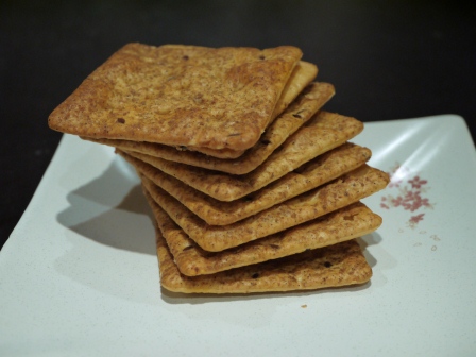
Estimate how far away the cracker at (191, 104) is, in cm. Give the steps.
Endpoints: (53, 109), (272, 114)
Real span: about 6.3 cm
Span in pixels = sqrt((272 - 53)^2 + (114 - 109)^2) = 219 px
Focal length: about 740 px
Depth = focal length * real span / span in pixels = 740 * 6.3 / 219 = 21.3 cm
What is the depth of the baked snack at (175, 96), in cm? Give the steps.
Endpoints: (48, 116), (270, 121)
Real span: about 6.4 cm
Span in pixels = sqrt((270 - 48)^2 + (121 - 116)^2) = 222 px
Depth = focal length * real span / span in pixels = 740 * 6.4 / 222 = 21.3 cm
